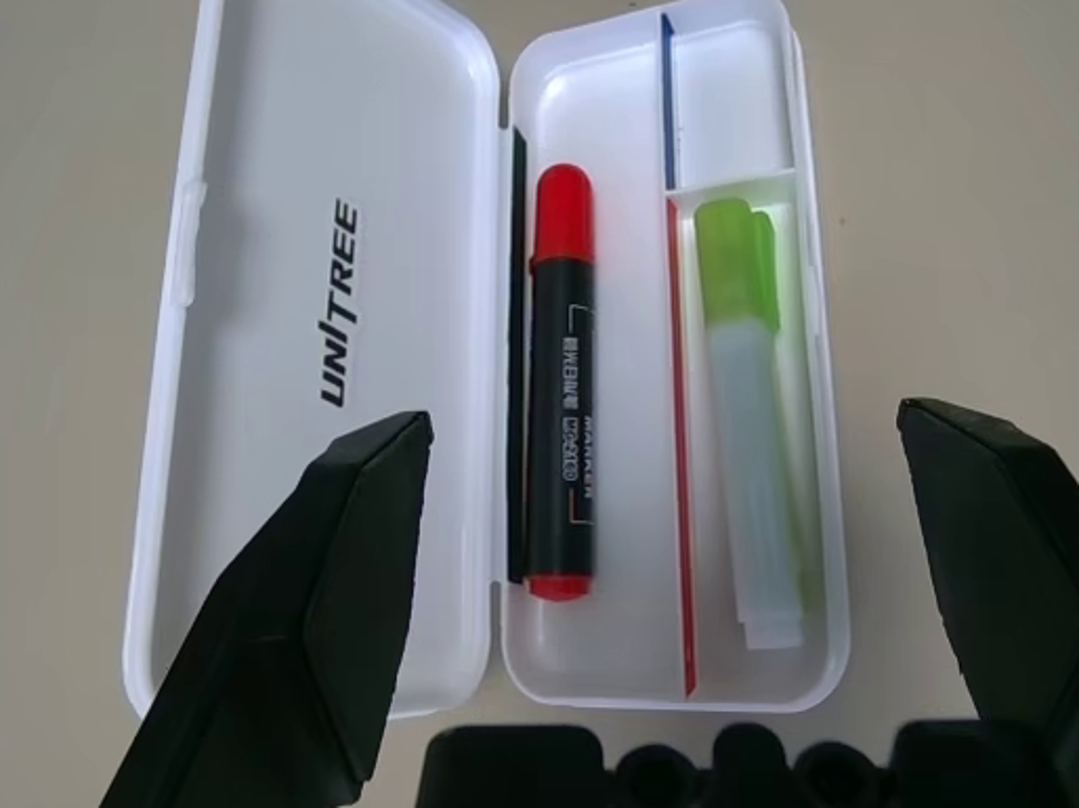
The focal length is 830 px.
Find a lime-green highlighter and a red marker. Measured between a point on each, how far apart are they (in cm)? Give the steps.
Lime-green highlighter: pixel (752, 424), depth ≈ 20.0 cm
Red marker: pixel (561, 404), depth ≈ 21.6 cm
Gap across the image ≈ 4.7 cm
Depth gap = 21.6 - 20.0 = 1.6 cm
Straight-line distance = sqrt(gap across the image^2 + depth gap^2) = sqrt(4.7^2 + 1.6^2) = 5.0 cm
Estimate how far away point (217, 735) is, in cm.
7.2
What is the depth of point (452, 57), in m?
0.242
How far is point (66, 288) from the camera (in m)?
0.304
